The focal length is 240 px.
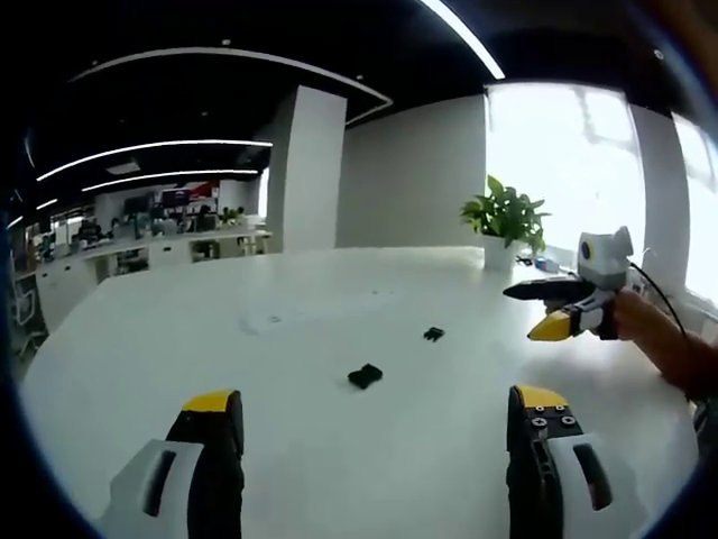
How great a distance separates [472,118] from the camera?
6.263 feet

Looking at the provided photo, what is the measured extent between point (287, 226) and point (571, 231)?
9.130 feet

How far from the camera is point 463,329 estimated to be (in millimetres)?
319

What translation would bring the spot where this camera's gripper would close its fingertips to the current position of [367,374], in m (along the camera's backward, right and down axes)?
(-0.083, 0.000, 0.034)

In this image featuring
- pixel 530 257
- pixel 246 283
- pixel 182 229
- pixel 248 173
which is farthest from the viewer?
pixel 248 173

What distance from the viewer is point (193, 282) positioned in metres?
0.438

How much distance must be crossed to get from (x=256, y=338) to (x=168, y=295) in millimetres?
279

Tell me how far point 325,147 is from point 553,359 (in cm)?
267.3

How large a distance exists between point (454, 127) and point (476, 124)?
25.1cm

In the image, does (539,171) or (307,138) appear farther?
(307,138)

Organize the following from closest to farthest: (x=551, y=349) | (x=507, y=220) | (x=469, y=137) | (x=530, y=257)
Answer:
1. (x=551, y=349)
2. (x=507, y=220)
3. (x=530, y=257)
4. (x=469, y=137)

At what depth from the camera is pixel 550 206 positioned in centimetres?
165.4

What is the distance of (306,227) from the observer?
96.64 inches

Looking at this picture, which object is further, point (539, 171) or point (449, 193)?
point (449, 193)

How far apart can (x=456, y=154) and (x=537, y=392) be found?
2.629 meters

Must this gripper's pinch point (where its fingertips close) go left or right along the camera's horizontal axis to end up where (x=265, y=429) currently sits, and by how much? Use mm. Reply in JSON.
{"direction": "left", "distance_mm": 72}

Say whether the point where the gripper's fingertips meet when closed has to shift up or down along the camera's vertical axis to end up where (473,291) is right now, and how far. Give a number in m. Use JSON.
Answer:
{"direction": "up", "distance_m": 0.030}

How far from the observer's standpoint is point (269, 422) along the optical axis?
0.142 m

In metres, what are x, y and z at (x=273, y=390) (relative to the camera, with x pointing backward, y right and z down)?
(-0.178, -0.083, 0.093)

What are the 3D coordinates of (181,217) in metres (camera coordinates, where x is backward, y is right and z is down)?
(-2.932, -3.147, -1.085)

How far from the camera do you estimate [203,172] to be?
4037 millimetres

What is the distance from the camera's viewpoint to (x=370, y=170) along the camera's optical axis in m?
2.962

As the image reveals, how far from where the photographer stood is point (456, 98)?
1.945m

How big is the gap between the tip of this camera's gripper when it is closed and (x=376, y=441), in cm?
6.1

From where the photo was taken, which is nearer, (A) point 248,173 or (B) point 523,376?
(B) point 523,376

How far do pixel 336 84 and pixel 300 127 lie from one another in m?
0.756

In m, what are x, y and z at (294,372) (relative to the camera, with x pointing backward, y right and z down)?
(-0.207, -0.072, 0.085)
